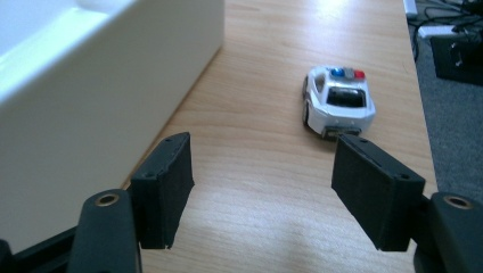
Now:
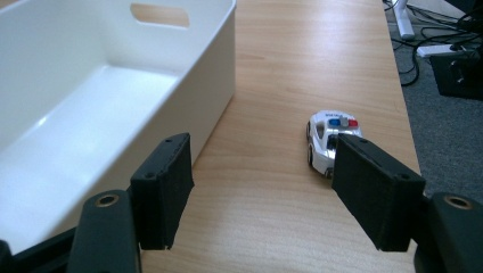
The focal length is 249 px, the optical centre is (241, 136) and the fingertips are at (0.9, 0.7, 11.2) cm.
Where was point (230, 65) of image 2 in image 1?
[219, 15]
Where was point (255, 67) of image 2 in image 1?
[248, 19]
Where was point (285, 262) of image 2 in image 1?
[269, 230]
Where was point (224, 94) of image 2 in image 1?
[211, 47]
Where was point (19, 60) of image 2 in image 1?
out of view
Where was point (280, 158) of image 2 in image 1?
[271, 116]
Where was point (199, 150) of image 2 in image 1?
[178, 104]
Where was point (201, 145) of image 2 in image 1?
[180, 98]
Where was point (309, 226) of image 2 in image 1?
[300, 192]
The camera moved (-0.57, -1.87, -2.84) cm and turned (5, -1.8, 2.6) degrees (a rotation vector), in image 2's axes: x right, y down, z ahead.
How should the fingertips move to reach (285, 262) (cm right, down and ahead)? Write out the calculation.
In image 1: (269, 230)
Lens distortion: small
Without the rotation = (269, 230) rotated by (-5, 1.8, -2.6) degrees = (283, 255)
Shift in y = 255 - 262 = -7 px, too small to triangulate
Depth ~ 16.1 cm
Right of the camera = (x - centre x) * depth / focal length = (285 - 241) * 16.1 / 249 = 2.8 cm
Down from the camera = (y - centre y) * depth / focal length = (262 - 136) * 16.1 / 249 = 8.1 cm
Offset = (right, down, depth) - fingertips = (2.8, 8.1, 16.1) - (0.9, 0.7, 11.2) = (1.9, 7.4, 4.9) cm
Is that point where the fingertips would close? no
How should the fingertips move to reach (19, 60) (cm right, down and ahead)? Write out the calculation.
In image 1: out of view, so can't triangulate
Depth ~ 23.9 cm
Right of the camera ~ -21.5 cm
Down from the camera ~ -7.3 cm
Offset = (right, down, depth) - fingertips = (-21.5, -7.3, 23.9) - (0.9, 0.7, 11.2) = (-22.4, -8.0, 12.7) cm
Is that point where the fingertips would close? no
